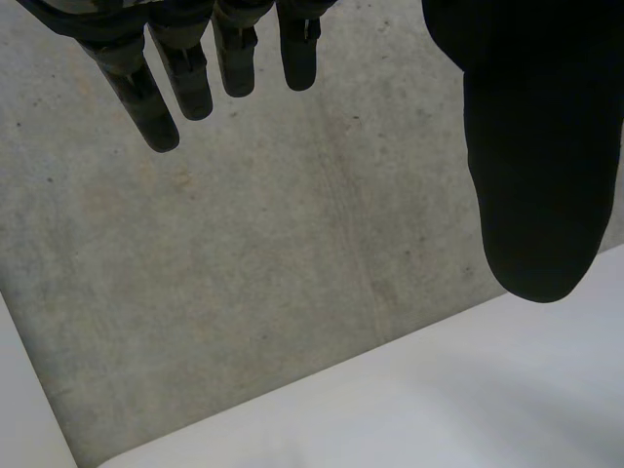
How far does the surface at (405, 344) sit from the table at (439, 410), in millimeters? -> about 215 mm
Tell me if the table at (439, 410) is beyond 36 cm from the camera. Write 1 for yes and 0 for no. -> 1
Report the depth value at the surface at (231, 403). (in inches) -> about 27.0 in
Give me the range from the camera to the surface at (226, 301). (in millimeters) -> about 673 mm
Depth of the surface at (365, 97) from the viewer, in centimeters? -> about 70.3 cm
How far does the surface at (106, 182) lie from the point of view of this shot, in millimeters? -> about 622 mm
